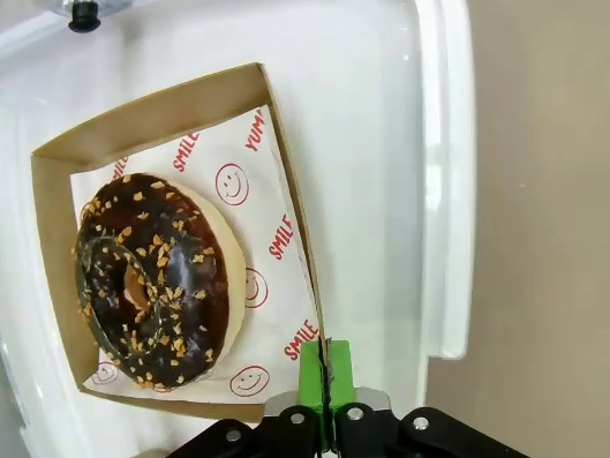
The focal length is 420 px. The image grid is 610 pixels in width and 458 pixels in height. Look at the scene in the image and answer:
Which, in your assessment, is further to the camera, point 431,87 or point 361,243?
point 361,243

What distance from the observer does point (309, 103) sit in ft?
0.567

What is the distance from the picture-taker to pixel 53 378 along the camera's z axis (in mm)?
246

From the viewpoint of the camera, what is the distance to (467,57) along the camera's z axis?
5.41 inches

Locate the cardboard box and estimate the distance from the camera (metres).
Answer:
(50, 247), 0.190 metres

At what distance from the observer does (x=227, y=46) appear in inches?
6.88

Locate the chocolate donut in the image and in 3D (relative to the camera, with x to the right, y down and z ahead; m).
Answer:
(153, 279), at (-0.058, 0.019, 0.152)

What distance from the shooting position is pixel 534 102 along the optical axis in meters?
0.157

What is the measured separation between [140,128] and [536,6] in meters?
0.188

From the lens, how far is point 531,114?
6.24 inches

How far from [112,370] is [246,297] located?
94 millimetres

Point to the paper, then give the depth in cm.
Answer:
[276, 230], 17.3 cm

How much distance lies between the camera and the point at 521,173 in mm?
164

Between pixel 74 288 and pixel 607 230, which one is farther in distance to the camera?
pixel 74 288

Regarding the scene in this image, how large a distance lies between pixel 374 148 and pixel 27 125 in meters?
0.208

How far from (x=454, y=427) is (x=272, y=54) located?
157 mm

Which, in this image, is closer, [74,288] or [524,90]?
[524,90]

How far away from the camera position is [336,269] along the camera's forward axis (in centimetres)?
18.4

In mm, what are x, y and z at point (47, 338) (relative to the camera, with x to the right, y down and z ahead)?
(-175, 73, 239)

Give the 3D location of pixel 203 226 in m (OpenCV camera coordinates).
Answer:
(-0.038, -0.001, 0.153)
